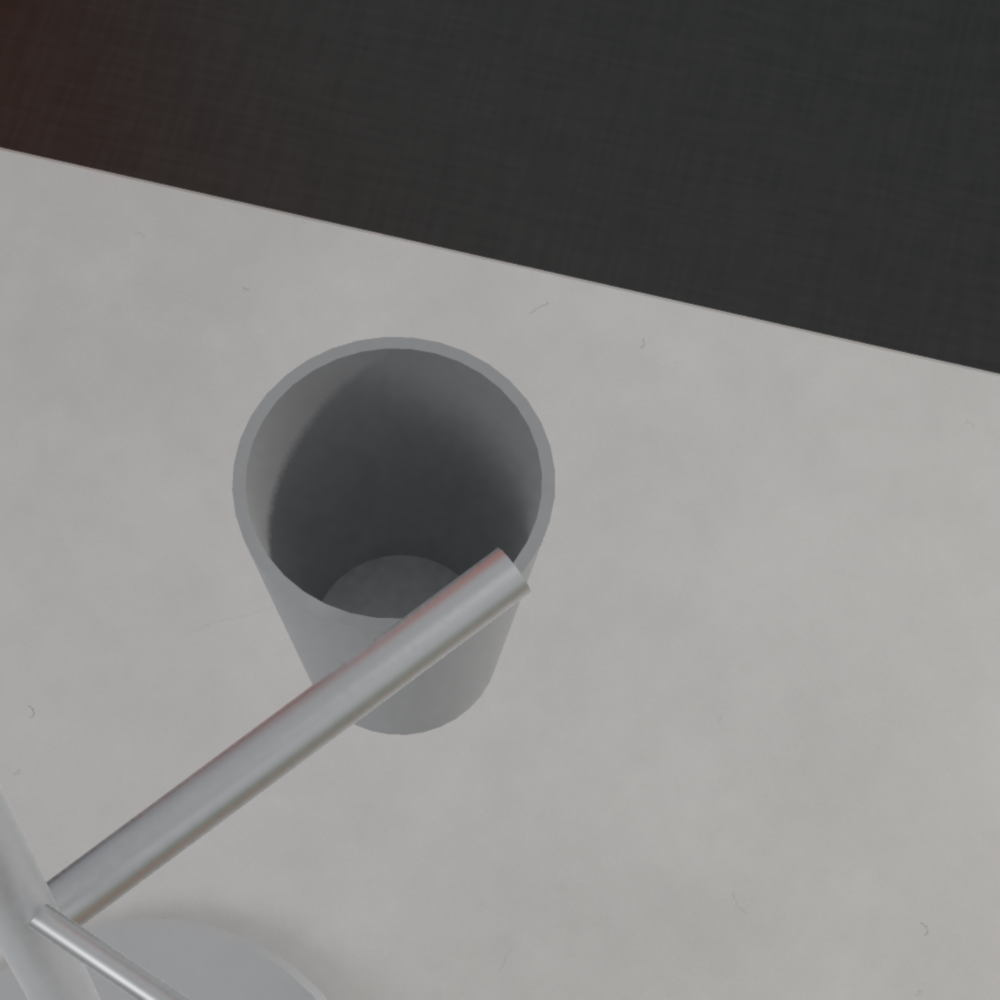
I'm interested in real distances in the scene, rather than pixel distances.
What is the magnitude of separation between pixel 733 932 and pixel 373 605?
0.203 meters

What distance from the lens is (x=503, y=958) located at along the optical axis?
0.859m

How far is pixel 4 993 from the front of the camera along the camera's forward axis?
32.97 inches

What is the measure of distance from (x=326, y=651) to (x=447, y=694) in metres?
0.045

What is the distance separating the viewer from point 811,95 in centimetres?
173.5

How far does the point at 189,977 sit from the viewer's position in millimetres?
840

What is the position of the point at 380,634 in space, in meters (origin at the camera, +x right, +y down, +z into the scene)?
(-0.026, 0.030, 0.622)

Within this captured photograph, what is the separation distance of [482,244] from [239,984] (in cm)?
90.2

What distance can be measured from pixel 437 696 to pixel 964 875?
0.840ft

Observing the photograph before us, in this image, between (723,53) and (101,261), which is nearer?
(101,261)

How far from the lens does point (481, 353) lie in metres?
0.942

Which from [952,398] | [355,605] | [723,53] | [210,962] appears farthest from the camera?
[723,53]

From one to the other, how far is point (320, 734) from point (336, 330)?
0.358 m

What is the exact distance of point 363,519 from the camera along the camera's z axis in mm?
712

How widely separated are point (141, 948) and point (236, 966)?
0.029 metres

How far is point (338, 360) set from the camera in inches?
25.45

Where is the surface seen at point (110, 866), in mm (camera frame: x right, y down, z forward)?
(-83, 78, 596)

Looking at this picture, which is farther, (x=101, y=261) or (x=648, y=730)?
(x=101, y=261)

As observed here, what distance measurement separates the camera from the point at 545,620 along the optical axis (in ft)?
2.965

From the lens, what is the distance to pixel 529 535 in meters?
0.645

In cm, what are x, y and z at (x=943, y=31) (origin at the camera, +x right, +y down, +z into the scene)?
(27.7, -29.3, 175.6)

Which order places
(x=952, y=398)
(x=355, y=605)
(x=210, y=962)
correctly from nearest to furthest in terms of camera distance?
1. (x=355, y=605)
2. (x=210, y=962)
3. (x=952, y=398)

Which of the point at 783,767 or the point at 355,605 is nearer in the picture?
the point at 355,605
